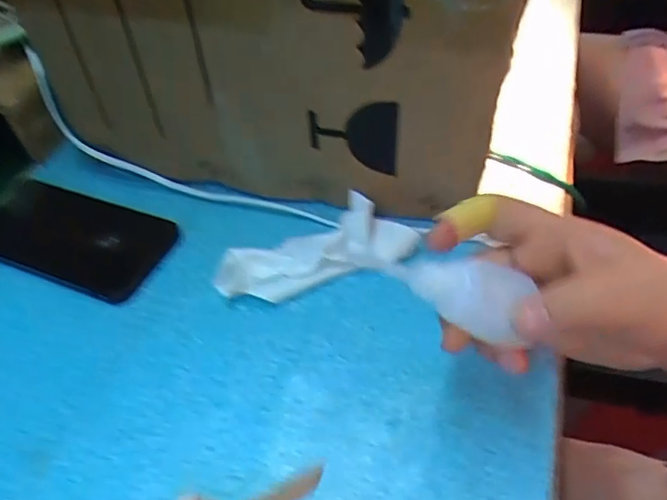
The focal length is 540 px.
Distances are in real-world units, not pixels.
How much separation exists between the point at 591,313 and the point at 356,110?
17.3 cm

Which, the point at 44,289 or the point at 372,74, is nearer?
the point at 372,74

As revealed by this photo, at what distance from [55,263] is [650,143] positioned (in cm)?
73.3

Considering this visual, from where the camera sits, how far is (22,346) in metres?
0.335

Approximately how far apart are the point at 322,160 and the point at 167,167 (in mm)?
130

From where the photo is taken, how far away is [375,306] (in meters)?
0.339

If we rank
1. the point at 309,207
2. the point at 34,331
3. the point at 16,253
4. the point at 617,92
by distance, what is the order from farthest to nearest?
1. the point at 617,92
2. the point at 16,253
3. the point at 309,207
4. the point at 34,331

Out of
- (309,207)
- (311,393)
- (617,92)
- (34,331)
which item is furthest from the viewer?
(617,92)

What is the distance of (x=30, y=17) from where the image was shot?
35.8 cm

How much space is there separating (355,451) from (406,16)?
223 millimetres

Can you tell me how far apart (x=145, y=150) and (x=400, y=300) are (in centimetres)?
22.6

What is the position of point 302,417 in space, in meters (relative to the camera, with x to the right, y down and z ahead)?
(-0.017, 0.090, 0.291)

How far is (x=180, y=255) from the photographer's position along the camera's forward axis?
37.9 centimetres

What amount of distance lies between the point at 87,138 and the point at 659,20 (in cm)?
95.4

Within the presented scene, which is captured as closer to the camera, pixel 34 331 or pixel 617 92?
pixel 34 331

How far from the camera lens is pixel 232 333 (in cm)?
33.2

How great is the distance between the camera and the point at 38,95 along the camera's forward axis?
1.374 ft

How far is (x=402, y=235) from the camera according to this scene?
35.9 cm

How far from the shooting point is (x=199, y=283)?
360 mm

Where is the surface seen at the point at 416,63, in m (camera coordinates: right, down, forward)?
(0.045, -0.101, 0.293)

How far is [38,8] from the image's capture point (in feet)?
1.147

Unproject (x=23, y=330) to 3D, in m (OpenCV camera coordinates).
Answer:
(-0.201, 0.052, 0.345)

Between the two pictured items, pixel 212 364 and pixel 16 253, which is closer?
pixel 212 364
